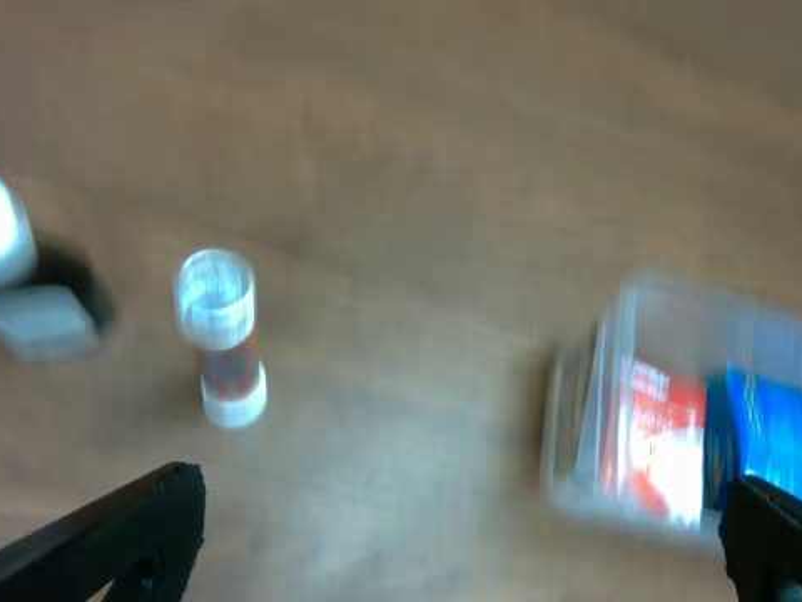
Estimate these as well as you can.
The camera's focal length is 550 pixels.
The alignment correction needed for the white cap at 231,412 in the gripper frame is 125 millimeters to the left and 110 millimeters down.
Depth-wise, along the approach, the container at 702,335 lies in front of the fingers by 239 millimeters.
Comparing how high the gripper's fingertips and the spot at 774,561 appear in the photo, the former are higher.
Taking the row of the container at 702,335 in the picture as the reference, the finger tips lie below it.
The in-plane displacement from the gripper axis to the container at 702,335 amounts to 157 millimeters to the right and 103 millimeters down.
